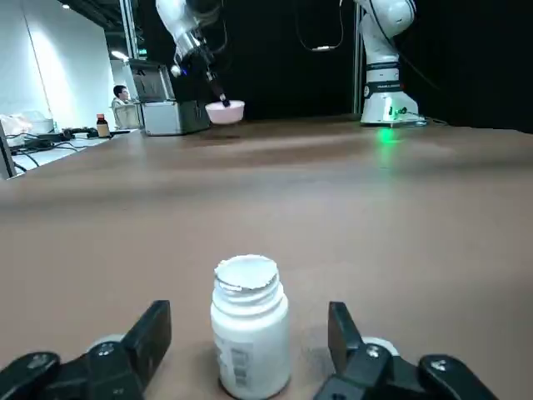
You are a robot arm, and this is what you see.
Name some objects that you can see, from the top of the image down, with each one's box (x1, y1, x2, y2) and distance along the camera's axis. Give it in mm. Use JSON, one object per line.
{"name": "brown bottle", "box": [97, 114, 111, 138], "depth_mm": 1334}
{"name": "white plastic bottle", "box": [211, 255, 291, 400], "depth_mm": 125}

